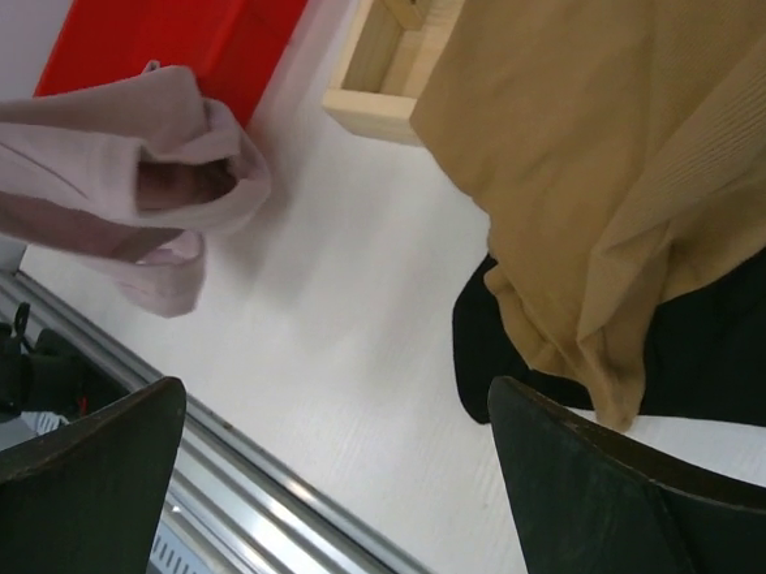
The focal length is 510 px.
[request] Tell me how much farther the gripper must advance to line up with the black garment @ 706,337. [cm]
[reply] 7.9 cm
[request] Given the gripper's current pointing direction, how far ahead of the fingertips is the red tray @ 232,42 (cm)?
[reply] 39.0 cm
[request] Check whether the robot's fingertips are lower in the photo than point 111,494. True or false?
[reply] False
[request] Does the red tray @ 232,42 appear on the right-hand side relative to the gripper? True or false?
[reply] False
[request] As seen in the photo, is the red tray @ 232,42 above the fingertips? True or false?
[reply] True
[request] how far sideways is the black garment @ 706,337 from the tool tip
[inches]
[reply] Right by 7.4 in
